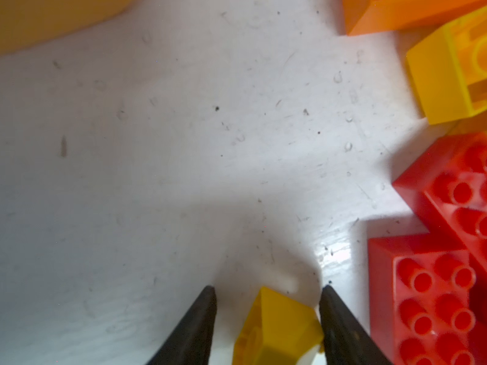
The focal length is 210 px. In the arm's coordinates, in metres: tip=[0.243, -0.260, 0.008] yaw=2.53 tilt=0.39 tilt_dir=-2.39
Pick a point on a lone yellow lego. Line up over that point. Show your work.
Lone yellow lego: pixel (279, 322)
Going straight down, the gripper lands at: (267, 294)
Gap right in the picture ≈ 0.004 m
Gap up in the picture ≈ -0.004 m
Picture right, in the arm's axes = (cos(yaw), sin(yaw)) = (cos(2.53), sin(2.53)) = (-0.819, 0.574)
Picture up, in the arm's axes = (-sin(yaw), cos(yaw)) = (-0.574, -0.819)
Move = gap right · picture right + gap up · picture up = 0.004 · (-0.819, 0.574) + (-0.004) · (-0.574, -0.819) = (-0.001, 0.006) m
New position = tip + move = (0.243, -0.260) + (-0.001, 0.006) = (0.242, -0.254) m
Length of the move = √((-0.001)² + 0.006²) = 0.006 m
Already lined up (within 0.02 m)? 0.006 < 0.02, so yes
